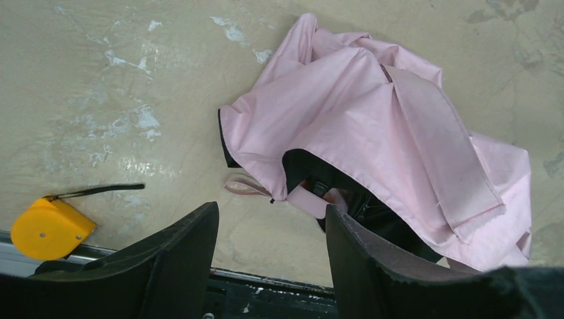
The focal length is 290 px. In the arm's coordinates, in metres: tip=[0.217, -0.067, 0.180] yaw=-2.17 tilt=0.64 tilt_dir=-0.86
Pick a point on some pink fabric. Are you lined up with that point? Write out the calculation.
Pink fabric: at (363, 86)
Where the gripper would land if lowered vertically: (253, 163)
Gap right in the picture ≈ 0.078 m
Gap up in the picture ≈ 0.064 m
Picture right, in the arm's axes = (cos(yaw), sin(yaw)) = (cos(-2.17), sin(-2.17)) = (-0.564, -0.826)
Picture up, in the arm's axes = (-sin(yaw), cos(yaw)) = (0.826, -0.564)
Move = gap right × picture right + gap up × picture up = 0.078 × (-0.564, -0.826) + 0.064 × (0.826, -0.564) = (0.009, -0.101) m
Target = tip + move = (0.217, -0.067) + (0.009, -0.101) = (0.226, -0.168) m
Distance to move = √(0.009² + (-0.101)²) = 0.101 m
Lined up (within 0.02 m)? 0.101 ≥ 0.02, so no
